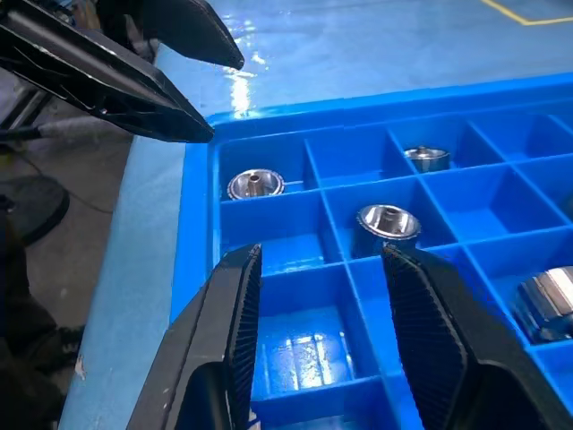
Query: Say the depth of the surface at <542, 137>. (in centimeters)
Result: 23.2
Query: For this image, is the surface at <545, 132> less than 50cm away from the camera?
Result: Yes
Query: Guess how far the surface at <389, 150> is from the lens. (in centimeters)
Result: 22.7
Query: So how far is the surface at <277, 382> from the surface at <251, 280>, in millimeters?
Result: 98
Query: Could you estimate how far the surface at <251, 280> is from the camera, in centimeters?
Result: 8.0
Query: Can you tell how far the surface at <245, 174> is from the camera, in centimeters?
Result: 21.7
